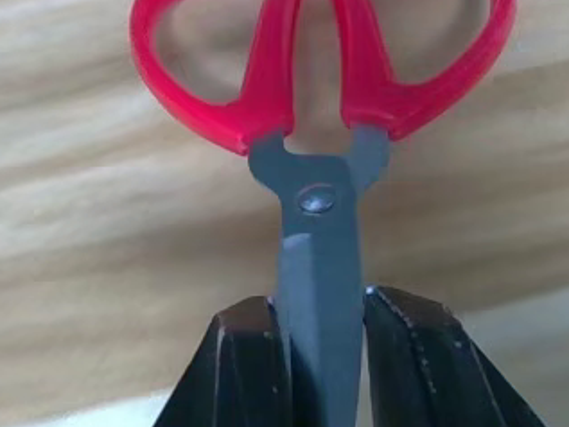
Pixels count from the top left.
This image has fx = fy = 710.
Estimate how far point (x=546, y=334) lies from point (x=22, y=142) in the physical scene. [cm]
13.5
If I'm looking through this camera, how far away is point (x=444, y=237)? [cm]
16.7
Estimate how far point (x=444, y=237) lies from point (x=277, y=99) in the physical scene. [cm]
5.2
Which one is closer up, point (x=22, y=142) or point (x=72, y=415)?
point (x=72, y=415)
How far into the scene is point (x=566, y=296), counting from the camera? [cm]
16.2
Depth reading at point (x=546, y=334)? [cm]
15.9
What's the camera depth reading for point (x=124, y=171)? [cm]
17.6
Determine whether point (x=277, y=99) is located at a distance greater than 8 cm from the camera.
Yes.
